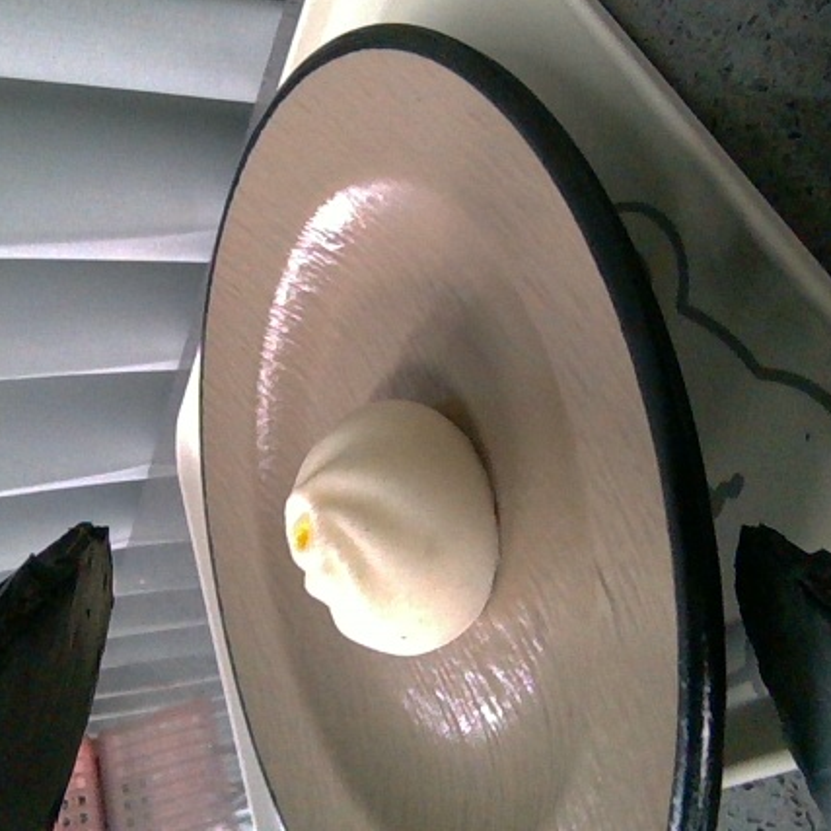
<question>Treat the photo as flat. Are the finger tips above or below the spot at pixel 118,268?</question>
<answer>The finger tips appear below the spot at pixel 118,268 in the photo.</answer>
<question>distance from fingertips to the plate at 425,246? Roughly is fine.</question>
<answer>The gap is 9 centimeters.</answer>
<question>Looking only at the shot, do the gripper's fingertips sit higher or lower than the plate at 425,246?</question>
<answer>The gripper's fingertips are lower in the shot.</answer>
